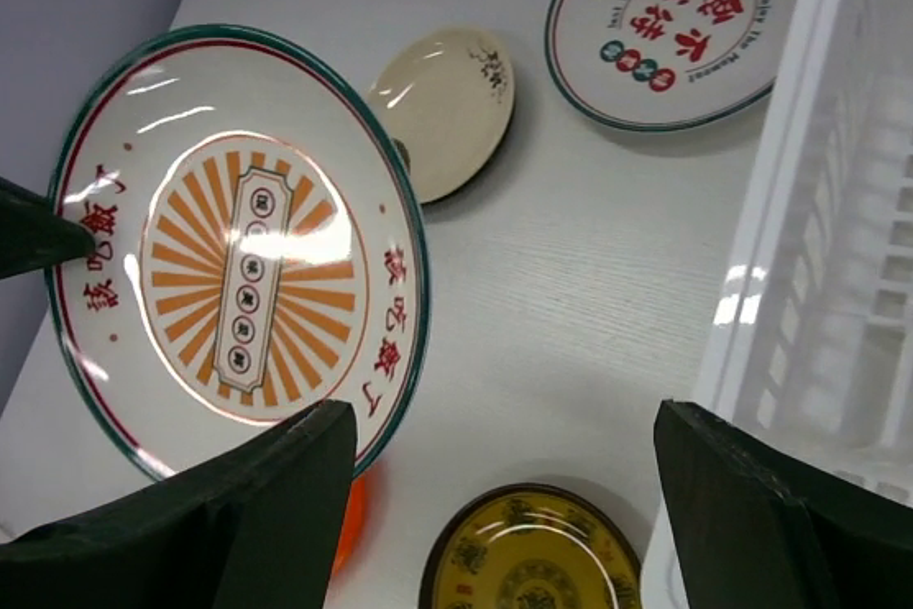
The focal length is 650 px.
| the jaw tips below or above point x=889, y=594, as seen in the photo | Above. |
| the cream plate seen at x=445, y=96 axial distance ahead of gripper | 39.6 centimeters. |
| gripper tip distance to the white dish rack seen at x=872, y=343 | 23.0 centimeters. |
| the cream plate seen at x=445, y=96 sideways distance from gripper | Left 4.9 centimeters. |
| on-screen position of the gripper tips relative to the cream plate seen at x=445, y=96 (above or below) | Below. |
